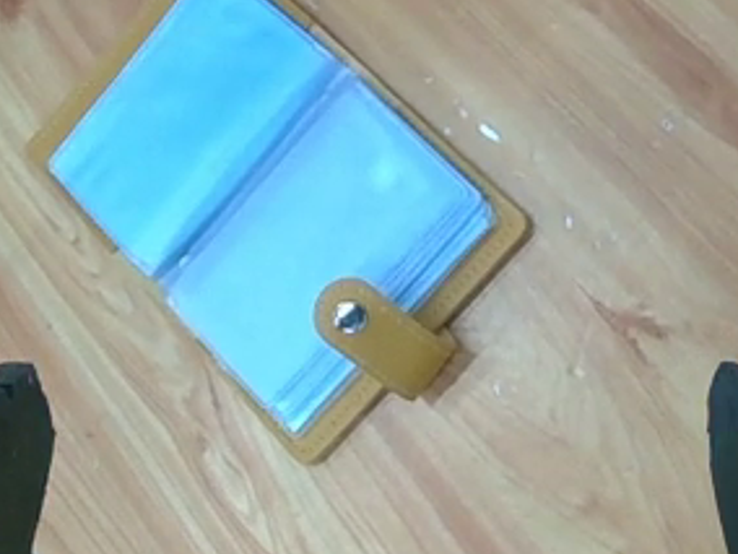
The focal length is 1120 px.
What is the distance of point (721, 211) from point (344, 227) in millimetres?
112

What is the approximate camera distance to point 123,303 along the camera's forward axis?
0.38 meters

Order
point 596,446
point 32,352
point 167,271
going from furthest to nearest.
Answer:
point 32,352
point 167,271
point 596,446

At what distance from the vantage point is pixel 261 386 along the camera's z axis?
353 mm

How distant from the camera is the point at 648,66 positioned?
330 millimetres

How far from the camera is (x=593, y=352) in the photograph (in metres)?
0.33

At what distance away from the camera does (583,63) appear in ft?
1.11

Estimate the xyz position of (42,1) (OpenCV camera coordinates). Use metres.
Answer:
(-0.122, -0.103, 0.414)

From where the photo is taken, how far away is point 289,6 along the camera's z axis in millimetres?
373

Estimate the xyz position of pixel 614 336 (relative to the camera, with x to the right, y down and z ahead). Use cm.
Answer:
(7.1, 1.7, 32.4)

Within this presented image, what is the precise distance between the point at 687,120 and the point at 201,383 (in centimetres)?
17.5

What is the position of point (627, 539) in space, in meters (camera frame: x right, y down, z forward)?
(0.073, 0.074, 0.315)

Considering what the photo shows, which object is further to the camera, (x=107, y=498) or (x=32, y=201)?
(x=32, y=201)

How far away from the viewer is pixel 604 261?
0.33m

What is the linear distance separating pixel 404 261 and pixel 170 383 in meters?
0.09

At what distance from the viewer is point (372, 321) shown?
12.57 inches

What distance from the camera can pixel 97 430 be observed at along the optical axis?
38.2 cm

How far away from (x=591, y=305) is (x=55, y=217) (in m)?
0.19

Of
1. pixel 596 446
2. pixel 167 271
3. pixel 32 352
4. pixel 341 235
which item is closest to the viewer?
pixel 596 446

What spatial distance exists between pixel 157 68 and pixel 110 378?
0.11 meters

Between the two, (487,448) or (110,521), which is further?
(110,521)

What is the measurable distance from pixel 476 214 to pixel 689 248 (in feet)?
0.21

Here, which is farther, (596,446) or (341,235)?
(341,235)
